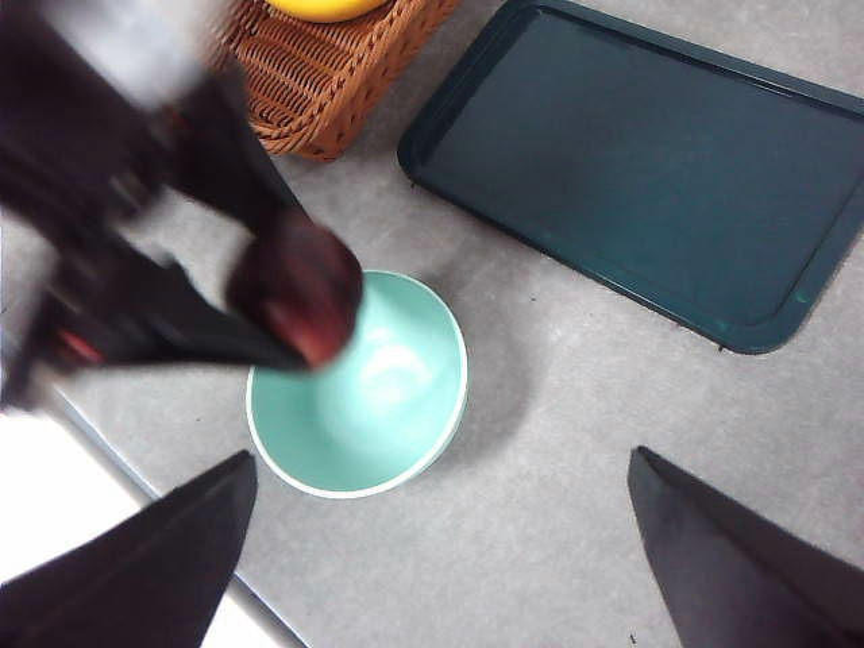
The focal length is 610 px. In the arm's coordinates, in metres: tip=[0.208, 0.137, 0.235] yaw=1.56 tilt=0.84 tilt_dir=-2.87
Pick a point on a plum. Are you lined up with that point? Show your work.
Plum: at (300, 286)
Going straight down, the gripper lands at: (566, 550)
Gap right in the picture: about -0.072 m
Gap up in the picture: about 0.079 m
Picture right, in the arm's axes = (cos(yaw), sin(yaw)) = (cos(1.56), sin(1.56)) = (0.011, 1.000)
Picture up, in the arm's axes = (-sin(yaw), cos(yaw)) = (-1.000, 0.011)
Move = gap right * picture right + gap up * picture up = -0.072 * (0.011, 1.000) + 0.079 * (-1.000, 0.011) = (-0.080, -0.071) m
New position = tip + move = (0.208, 0.137) + (-0.080, -0.071) = (0.128, 0.066) m
Length of the move = sqrt((-0.080)^2 + (-0.071)^2) = 0.107 m
Lined up (within 0.02 m)? 0.107 >= 0.02, so no
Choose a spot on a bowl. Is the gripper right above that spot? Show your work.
Bowl: at (361, 392)
Going straight down, the gripper lands at: (566, 550)
Gap right in the picture: about -0.115 m
Gap up in the picture: about 0.090 m
Picture right, in the arm's axes = (cos(yaw), sin(yaw)) = (cos(1.56), sin(1.56)) = (0.011, 1.000)
Picture up, in the arm's axes = (-sin(yaw), cos(yaw)) = (-1.000, 0.011)
Move = gap right * picture right + gap up * picture up = -0.115 * (0.011, 1.000) + 0.090 * (-1.000, 0.011) = (-0.091, -0.114) m
New position = tip + move = (0.208, 0.137) + (-0.091, -0.114) = (0.117, 0.023) m
Length of the move = sqrt((-0.091)^2 + (-0.114)^2) = 0.146 m
Lined up (within 0.02 m)? 0.146 >= 0.02, so no
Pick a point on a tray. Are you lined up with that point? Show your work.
Tray: at (650, 162)
Going straight down, the gripper lands at: (566, 550)
Gap right in the picture: about 0.068 m
Gap up in the picture: about 0.217 m
Picture right, in the arm's axes = (cos(yaw), sin(yaw)) = (cos(1.56), sin(1.56)) = (0.011, 1.000)
Picture up, in the arm's axes = (-sin(yaw), cos(yaw)) = (-1.000, 0.011)
Move = gap right * picture right + gap up * picture up = 0.068 * (0.011, 1.000) + 0.217 * (-1.000, 0.011) = (-0.216, 0.070) m
New position = tip + move = (0.208, 0.137) + (-0.216, 0.070) = (-0.008, 0.207) m
Length of the move = sqrt((-0.216)^2 + 0.070^2) = 0.227 m
Lined up (within 0.02 m)? 0.227 >= 0.02, so no
